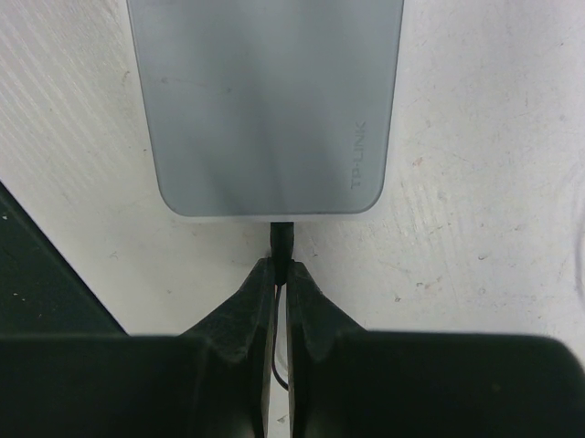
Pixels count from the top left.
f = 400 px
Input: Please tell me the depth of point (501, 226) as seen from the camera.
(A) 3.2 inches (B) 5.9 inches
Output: B
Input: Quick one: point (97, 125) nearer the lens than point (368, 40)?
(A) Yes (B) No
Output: B
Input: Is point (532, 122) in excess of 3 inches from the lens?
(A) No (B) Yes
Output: B
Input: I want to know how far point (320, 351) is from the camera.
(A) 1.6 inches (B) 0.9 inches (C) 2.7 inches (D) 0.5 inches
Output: A
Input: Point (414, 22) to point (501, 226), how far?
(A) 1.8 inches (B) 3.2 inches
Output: B
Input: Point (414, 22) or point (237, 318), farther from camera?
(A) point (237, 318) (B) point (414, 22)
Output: B
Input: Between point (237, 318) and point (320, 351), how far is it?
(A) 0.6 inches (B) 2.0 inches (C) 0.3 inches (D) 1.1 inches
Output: B
